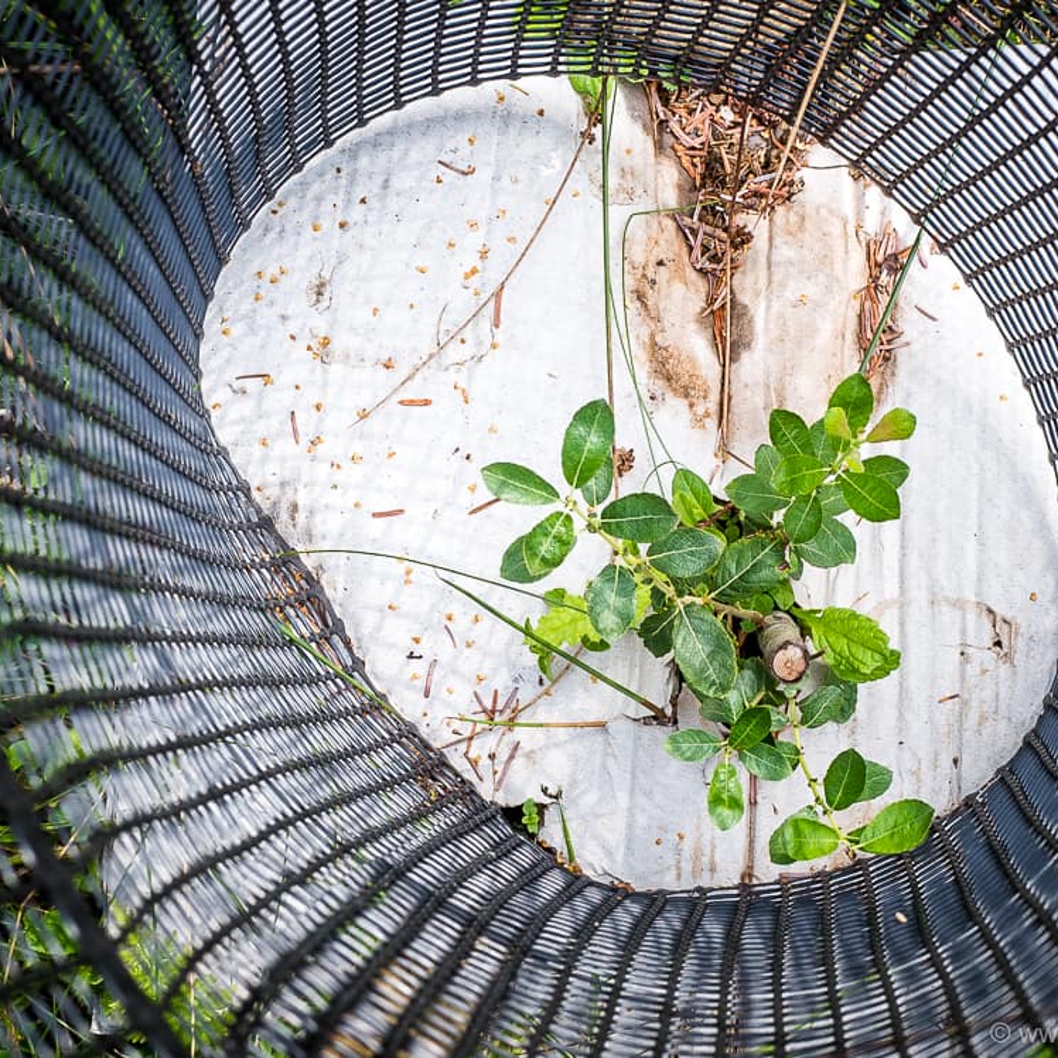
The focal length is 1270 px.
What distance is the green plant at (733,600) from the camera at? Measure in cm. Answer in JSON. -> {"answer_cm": 40.2}
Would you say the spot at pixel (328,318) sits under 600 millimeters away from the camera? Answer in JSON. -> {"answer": true}
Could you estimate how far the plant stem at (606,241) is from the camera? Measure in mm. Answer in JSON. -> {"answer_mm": 479}
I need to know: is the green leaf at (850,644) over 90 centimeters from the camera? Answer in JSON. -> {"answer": false}
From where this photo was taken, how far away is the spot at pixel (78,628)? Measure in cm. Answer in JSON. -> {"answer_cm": 34.8}
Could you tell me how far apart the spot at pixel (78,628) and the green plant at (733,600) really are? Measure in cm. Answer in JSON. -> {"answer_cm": 19.1}
